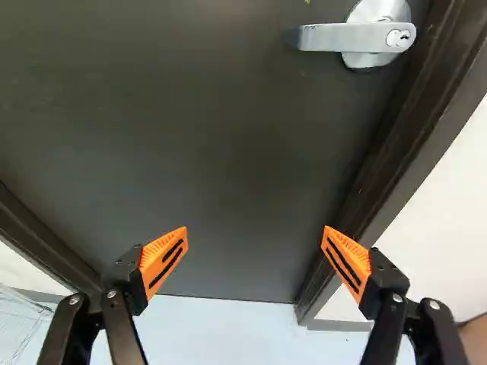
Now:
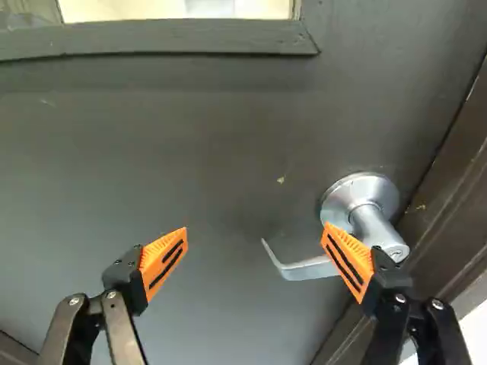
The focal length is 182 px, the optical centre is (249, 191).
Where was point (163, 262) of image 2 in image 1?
on the gripper
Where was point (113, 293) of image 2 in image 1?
on the gripper
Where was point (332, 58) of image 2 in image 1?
out of view
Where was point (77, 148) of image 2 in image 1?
out of view
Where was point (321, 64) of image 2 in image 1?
out of view
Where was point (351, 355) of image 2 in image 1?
[354, 220]
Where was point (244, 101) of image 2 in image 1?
out of view
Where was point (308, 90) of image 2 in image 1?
out of view
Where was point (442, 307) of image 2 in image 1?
on the gripper
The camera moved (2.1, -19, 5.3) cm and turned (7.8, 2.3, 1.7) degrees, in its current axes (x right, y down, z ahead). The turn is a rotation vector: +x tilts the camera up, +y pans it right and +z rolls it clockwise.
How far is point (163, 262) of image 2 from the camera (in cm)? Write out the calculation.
In image 1: it moves with the camera, so can't triangulate
Estimated depth ≈ 14.3 cm
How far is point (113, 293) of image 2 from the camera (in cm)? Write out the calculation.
In image 1: it moves with the camera, so can't triangulate
Estimated depth ≈ 10.0 cm
